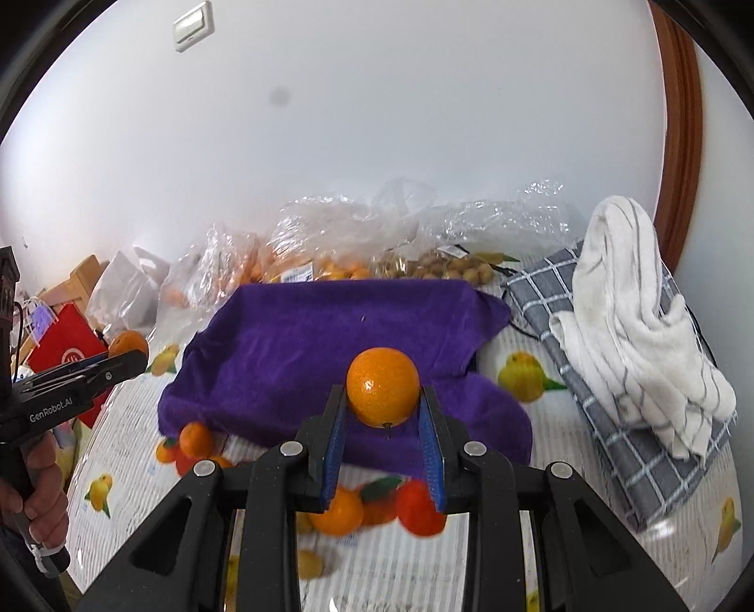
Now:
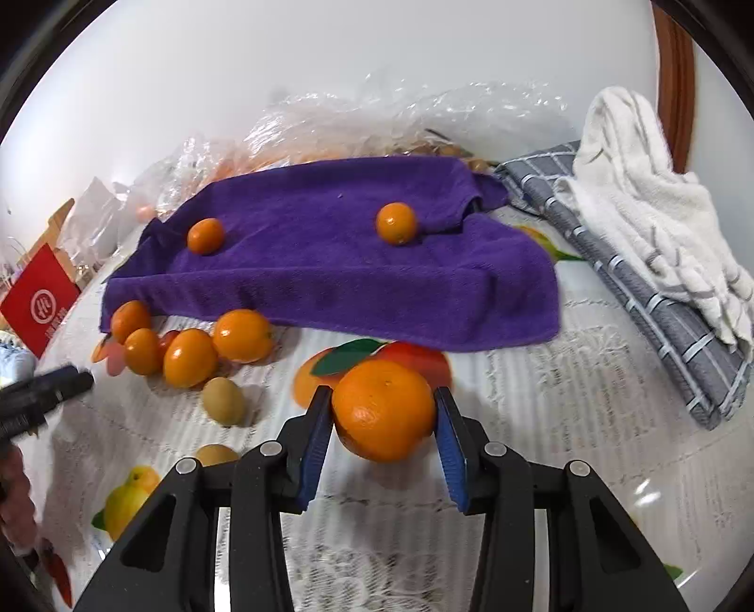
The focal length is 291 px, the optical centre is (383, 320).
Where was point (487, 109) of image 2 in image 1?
[497, 226]
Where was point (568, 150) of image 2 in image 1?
[570, 258]
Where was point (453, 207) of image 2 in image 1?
[459, 353]
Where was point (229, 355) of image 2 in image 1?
hidden
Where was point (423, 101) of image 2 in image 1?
[436, 220]
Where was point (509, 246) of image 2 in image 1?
[495, 419]
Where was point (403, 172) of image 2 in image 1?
[418, 296]
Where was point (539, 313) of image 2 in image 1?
[513, 458]
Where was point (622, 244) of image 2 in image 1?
[598, 384]
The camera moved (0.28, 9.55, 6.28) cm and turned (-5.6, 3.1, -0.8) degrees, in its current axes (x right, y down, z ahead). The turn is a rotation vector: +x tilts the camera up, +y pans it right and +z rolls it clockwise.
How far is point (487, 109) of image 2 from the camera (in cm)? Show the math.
Same point in image 1: (497, 226)
Lens distortion: too large to triangulate
Depth ~ 23.8 cm
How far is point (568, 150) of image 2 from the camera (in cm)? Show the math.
Same point in image 1: (570, 258)
Lens distortion: too large to triangulate
Depth ~ 24.8 cm
